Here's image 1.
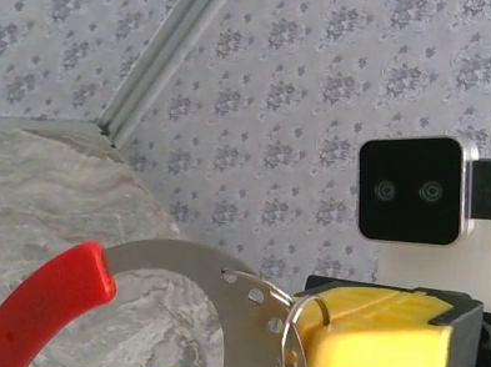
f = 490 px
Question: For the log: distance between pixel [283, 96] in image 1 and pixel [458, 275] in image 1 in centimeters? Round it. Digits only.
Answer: 56

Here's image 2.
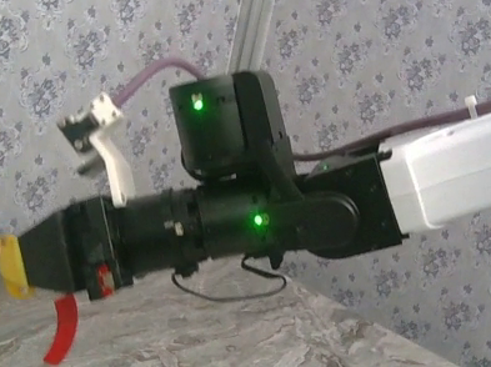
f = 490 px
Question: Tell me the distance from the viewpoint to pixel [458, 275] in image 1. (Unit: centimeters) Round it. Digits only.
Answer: 19

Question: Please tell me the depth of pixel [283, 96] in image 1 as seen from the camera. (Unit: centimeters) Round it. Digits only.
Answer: 73

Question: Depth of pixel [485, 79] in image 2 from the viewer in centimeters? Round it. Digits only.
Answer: 69

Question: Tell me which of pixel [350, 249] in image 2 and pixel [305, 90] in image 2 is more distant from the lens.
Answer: pixel [305, 90] in image 2

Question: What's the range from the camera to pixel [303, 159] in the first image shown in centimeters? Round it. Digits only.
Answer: 72

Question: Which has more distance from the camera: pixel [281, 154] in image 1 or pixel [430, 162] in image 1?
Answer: pixel [281, 154] in image 1

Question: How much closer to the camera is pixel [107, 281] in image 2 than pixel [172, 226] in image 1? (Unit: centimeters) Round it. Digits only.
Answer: 40

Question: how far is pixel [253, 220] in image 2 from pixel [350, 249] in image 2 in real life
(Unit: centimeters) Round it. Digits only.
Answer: 7

